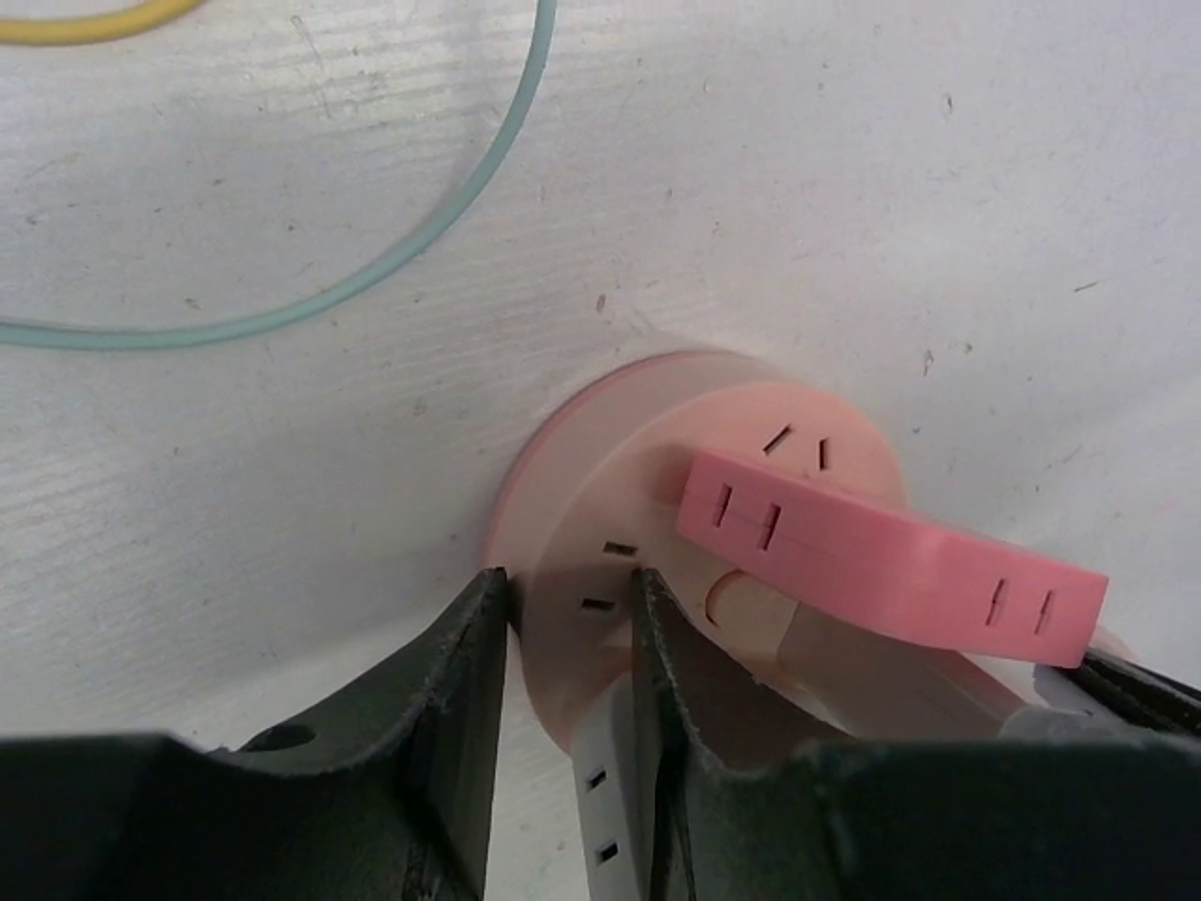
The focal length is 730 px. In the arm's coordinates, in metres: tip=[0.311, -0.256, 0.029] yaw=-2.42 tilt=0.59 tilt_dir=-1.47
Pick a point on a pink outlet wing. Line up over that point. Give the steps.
Pink outlet wing: at (881, 545)
Where the gripper would land: (572, 577)
Gap right in the image ≈ 0.026 m
Gap up in the image ≈ 0.029 m
Image right, in the arm's axes = (cos(yaw), sin(yaw)) = (cos(-2.42), sin(-2.42)) = (-0.751, -0.661)
Image up, in the arm's axes = (-sin(yaw), cos(yaw)) = (0.661, -0.751)
Move = gap right × image right + gap up × image up = 0.026 × (-0.751, -0.661) + 0.029 × (0.661, -0.751) = (0.000, -0.039) m
New position = tip + move = (0.311, -0.256) + (0.000, -0.039) = (0.311, -0.295) m
Distance to move = √(0.000² + (-0.039)²) = 0.039 m
Lined up before moving (within 0.02 m)? 0.039 ≥ 0.02, so no
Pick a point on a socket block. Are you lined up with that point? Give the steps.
Socket block: at (618, 470)
Where the gripper would land: (572, 577)
Gap right in the image ≈ 0.009 m
Gap up in the image ≈ 0.023 m
Image right, in the arm's axes = (cos(yaw), sin(yaw)) = (cos(-2.42), sin(-2.42)) = (-0.751, -0.661)
Image up, in the arm's axes = (-sin(yaw), cos(yaw)) = (0.661, -0.751)
Move = gap right × image right + gap up × image up = 0.009 × (-0.751, -0.661) + 0.023 × (0.661, -0.751) = (0.008, -0.023) m
New position = tip + move = (0.311, -0.256) + (0.008, -0.023) = (0.319, -0.279) m
Distance to move = √(0.008² + (-0.023)²) = 0.024 m
Lined up (within 0.02 m)? 0.024 ≥ 0.02, so no
